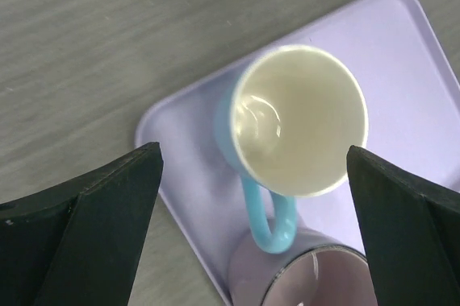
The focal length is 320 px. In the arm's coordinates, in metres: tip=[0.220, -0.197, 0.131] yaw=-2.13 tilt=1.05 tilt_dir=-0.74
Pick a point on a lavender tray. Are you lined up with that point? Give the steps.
Lavender tray: pixel (424, 126)
Spot straight below the gripper: (212, 152)
Gap right in the image ≈ 0.219 m
Gap up in the image ≈ 0.031 m
Image right, in the arm's axes = (cos(yaw), sin(yaw)) = (cos(-2.13), sin(-2.13)) = (-0.531, -0.848)
Image up, in the arm's axes = (-sin(yaw), cos(yaw)) = (0.848, -0.531)
Move = gap right × image right + gap up × image up = 0.219 × (-0.531, -0.848) + 0.031 × (0.848, -0.531) = (-0.090, -0.202) m
Target = tip + move = (0.220, -0.197) + (-0.090, -0.202) = (0.130, -0.399) m
Length of the move = √((-0.090)² + (-0.202)²) = 0.221 m
Lined up (within 0.02 m)? 0.221 ≥ 0.02, so no
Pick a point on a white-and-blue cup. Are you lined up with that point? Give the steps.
White-and-blue cup: pixel (291, 117)
Spot straight below the gripper: (212, 152)
Gap right in the image ≈ 0.057 m
Gap up in the image ≈ 0.029 m
Image right, in the arm's axes = (cos(yaw), sin(yaw)) = (cos(-2.13), sin(-2.13)) = (-0.531, -0.848)
Image up, in the arm's axes = (-sin(yaw), cos(yaw)) = (0.848, -0.531)
Move = gap right × image right + gap up × image up = 0.057 × (-0.531, -0.848) + 0.029 × (0.848, -0.531) = (-0.006, -0.064) m
Target = tip + move = (0.220, -0.197) + (-0.006, -0.064) = (0.214, -0.261) m
Length of the move = √((-0.006)² + (-0.064)²) = 0.064 m
Lined up (within 0.02 m)? 0.064 ≥ 0.02, so no
